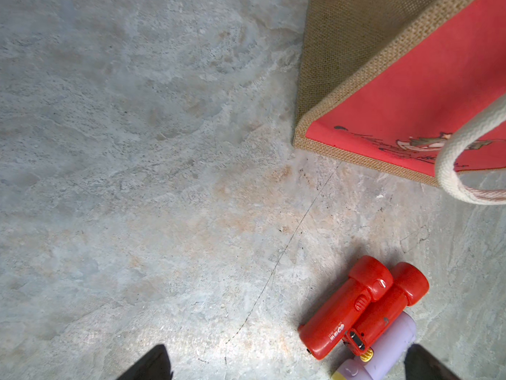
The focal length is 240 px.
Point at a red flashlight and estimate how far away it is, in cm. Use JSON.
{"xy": [369, 282], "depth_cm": 27.2}
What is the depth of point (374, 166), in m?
0.320
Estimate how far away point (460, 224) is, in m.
0.381
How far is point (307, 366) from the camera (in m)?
0.288
